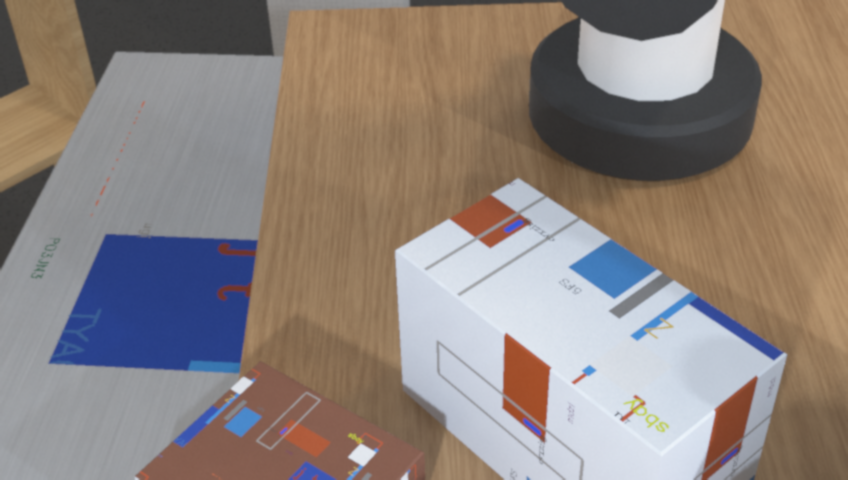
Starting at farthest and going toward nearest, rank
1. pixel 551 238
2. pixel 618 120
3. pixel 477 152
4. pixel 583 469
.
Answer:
pixel 477 152, pixel 618 120, pixel 551 238, pixel 583 469

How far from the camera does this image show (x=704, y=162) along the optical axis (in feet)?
1.944

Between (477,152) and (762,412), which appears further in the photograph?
(477,152)

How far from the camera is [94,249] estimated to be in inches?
22.50

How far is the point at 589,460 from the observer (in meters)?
0.404

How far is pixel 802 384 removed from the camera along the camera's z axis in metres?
0.495

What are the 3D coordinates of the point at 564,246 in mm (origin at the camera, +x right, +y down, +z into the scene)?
(53, 2, 442)

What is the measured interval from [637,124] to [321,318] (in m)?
0.183

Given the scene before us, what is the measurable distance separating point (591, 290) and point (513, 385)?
4.4cm

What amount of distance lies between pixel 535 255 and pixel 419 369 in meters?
0.074

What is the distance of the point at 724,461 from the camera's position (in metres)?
0.412

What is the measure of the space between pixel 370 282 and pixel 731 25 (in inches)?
12.00

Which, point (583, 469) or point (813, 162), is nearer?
point (583, 469)

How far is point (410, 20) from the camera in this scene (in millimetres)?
723

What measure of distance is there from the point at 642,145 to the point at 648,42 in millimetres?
50

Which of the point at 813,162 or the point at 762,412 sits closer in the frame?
the point at 762,412

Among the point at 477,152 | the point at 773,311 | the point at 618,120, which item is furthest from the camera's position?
the point at 477,152

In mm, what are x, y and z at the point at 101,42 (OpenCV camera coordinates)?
(-625, -383, 2272)

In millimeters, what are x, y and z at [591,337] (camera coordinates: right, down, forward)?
(58, 34, 407)

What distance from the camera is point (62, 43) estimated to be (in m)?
1.494

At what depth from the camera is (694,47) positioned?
57.7 centimetres

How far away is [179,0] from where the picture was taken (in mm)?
2386

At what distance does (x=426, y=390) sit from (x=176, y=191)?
0.652 feet
